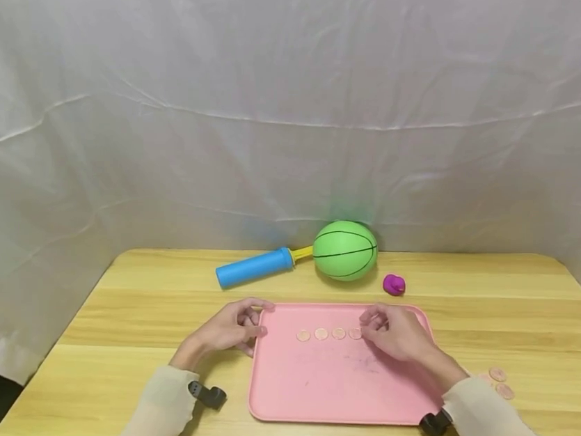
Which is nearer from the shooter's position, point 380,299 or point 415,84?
point 415,84

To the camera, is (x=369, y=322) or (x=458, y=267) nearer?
(x=369, y=322)

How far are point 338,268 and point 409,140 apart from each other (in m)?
0.294

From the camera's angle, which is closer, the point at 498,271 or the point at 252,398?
the point at 252,398

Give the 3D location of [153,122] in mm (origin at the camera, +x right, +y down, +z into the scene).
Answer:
(-225, -171, 556)

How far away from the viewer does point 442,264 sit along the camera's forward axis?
742mm

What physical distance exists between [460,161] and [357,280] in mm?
325

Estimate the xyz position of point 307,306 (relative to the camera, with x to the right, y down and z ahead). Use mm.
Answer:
(34, 196, 656)

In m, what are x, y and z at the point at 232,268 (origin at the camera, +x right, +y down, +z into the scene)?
(-0.122, 0.118, 0.696)

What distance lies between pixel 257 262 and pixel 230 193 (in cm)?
17.1

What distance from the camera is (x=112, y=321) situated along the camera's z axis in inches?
25.43

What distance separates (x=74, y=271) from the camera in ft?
2.172

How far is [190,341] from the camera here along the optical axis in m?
0.502

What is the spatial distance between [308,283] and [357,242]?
0.510 feet

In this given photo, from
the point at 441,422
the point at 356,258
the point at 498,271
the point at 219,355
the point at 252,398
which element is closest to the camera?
the point at 441,422

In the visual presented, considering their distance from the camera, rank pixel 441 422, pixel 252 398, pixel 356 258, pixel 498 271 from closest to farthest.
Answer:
1. pixel 441 422
2. pixel 252 398
3. pixel 356 258
4. pixel 498 271

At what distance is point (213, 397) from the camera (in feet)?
1.651

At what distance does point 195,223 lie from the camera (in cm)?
73.3

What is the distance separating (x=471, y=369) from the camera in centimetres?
54.3

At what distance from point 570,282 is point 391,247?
368mm

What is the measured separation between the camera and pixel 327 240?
66.7 centimetres

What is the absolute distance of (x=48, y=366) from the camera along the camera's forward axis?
574 millimetres

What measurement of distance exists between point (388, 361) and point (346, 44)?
53.5 centimetres
